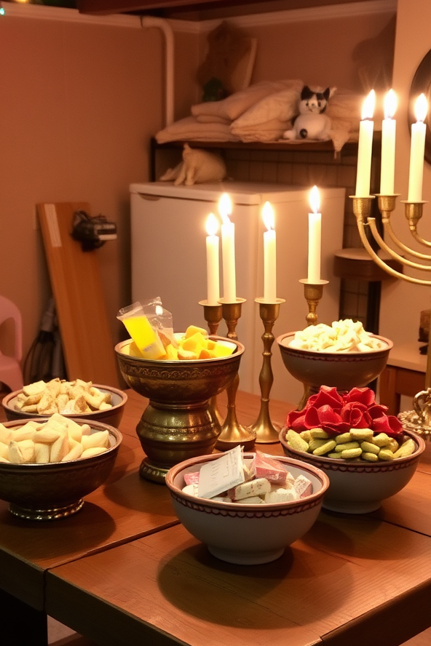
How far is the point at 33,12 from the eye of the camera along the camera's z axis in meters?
4.68

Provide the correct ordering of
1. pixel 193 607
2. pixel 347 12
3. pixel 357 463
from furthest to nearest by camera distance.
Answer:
1. pixel 347 12
2. pixel 357 463
3. pixel 193 607

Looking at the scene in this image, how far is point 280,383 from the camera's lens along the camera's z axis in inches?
182

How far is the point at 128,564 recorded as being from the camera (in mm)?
1426

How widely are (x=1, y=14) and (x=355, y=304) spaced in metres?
2.32

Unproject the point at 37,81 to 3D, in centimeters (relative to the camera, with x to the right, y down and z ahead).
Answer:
(-93, -126, 478)

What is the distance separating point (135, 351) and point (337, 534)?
0.51m

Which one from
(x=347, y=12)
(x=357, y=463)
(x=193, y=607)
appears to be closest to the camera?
(x=193, y=607)

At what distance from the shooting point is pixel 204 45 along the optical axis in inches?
214

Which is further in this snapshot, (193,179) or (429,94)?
(193,179)

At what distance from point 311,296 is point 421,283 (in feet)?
0.80

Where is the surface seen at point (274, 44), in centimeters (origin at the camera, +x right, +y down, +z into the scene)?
(32, -153, 506)

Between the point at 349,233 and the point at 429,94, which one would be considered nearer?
the point at 429,94

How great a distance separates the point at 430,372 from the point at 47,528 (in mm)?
929

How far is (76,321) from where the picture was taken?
4.93m

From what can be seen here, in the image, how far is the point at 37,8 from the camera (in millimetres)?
4681

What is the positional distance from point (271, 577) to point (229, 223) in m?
0.77

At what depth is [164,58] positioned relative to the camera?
17.5 feet

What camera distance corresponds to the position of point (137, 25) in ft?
16.9

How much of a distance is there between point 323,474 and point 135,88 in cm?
412

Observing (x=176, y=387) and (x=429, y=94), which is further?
(x=429, y=94)

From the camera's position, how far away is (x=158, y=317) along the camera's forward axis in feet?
5.93

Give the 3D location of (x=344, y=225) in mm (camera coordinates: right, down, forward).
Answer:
(665, -504, 4720)
